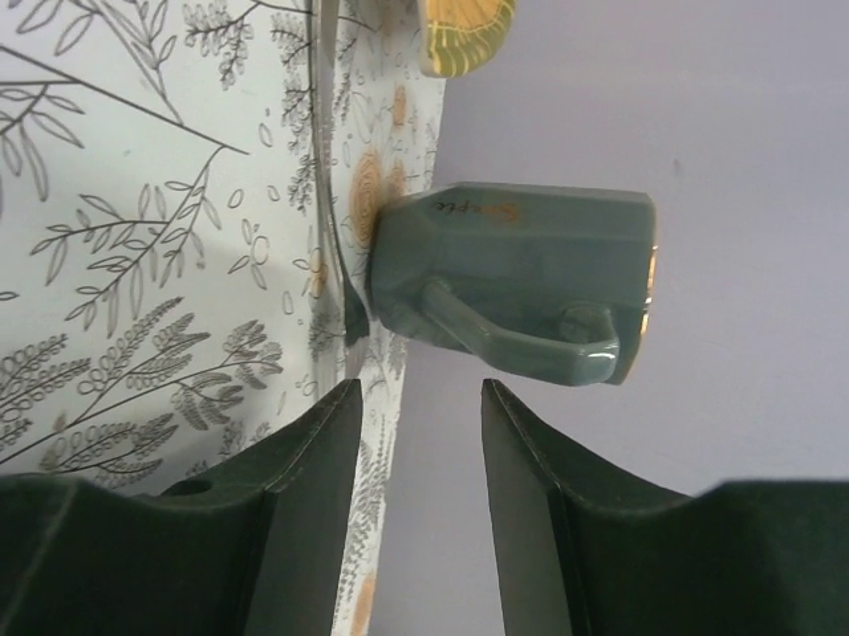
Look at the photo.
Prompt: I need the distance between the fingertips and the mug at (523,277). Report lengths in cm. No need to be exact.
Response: roughly 7 cm

